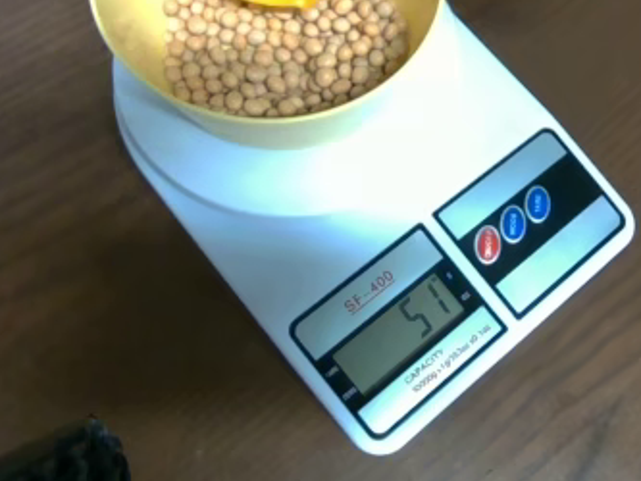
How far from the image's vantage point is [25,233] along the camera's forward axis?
0.926ft

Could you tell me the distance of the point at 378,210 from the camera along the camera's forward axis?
9.95 inches

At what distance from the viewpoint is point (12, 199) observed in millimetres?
288

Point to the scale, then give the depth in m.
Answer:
[310, 214], 0.250 m

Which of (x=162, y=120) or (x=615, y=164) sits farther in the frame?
(x=615, y=164)

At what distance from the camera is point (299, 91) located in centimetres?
23.7

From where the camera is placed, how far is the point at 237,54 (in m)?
0.246

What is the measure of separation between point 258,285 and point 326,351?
0.036 metres

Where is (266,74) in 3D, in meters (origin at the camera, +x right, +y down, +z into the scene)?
(-0.019, -0.062, 0.242)

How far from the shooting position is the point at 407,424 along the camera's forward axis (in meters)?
0.233

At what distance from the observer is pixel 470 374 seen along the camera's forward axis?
23.8 cm

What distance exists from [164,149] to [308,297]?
81 millimetres

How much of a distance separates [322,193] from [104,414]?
0.119m

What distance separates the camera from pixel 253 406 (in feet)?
0.831

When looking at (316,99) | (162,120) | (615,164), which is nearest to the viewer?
(316,99)

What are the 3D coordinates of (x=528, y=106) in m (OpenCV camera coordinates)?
(0.092, -0.059, 0.266)

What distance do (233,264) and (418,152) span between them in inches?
3.37

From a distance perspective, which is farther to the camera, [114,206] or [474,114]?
[114,206]
